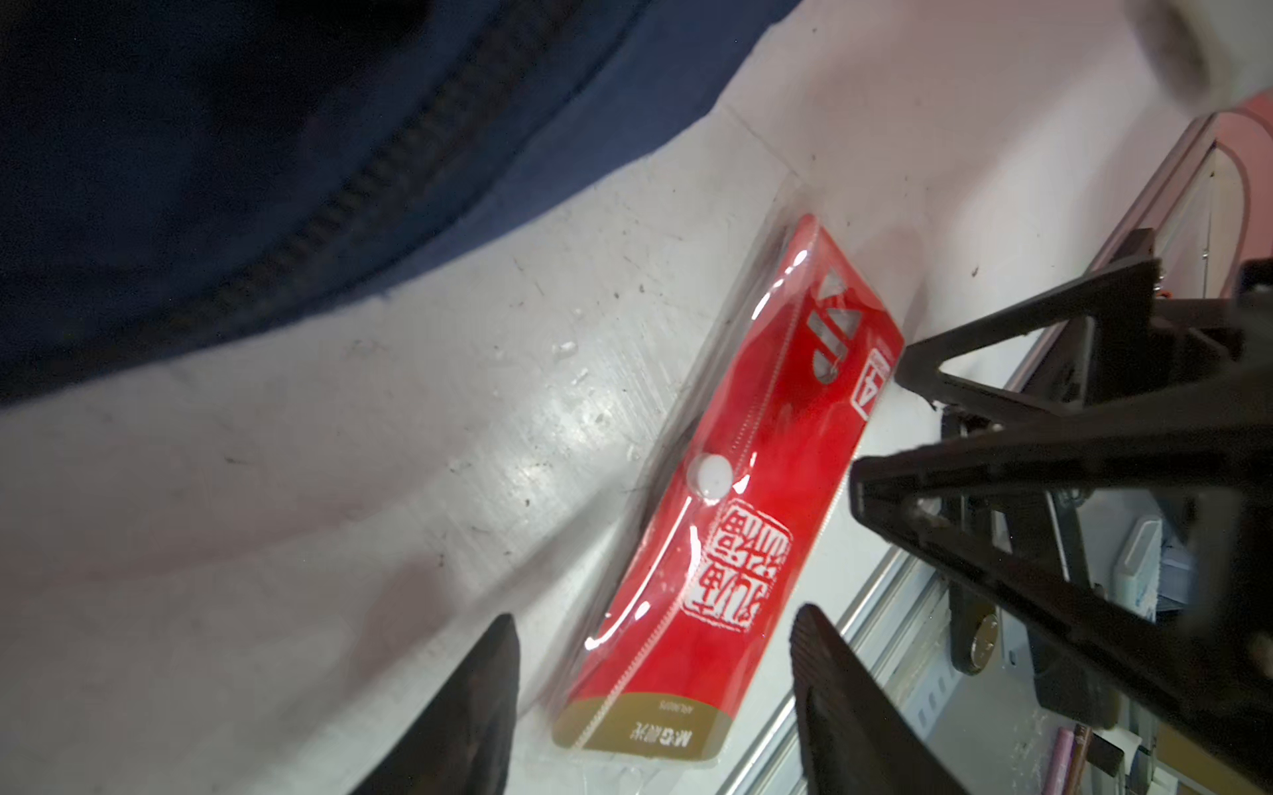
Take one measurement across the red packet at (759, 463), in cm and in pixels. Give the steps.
Physical size ≈ 16.1 cm
Edges: (626, 752), (851, 267)
Size in the image = √((851 − 626)² + (752 − 267)²) = 535 px
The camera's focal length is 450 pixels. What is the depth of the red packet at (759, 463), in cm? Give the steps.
Depth = focal length × physical size / size in the image = 450 × 16.1 / 535 = 13.5 cm
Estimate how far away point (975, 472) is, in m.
0.100
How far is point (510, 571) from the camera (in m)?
0.110
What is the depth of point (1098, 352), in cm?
15.6
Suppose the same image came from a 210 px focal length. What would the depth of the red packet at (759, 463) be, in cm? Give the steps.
Depth = focal length × physical size / size in the image = 210 × 16.1 / 535 = 6.3 cm
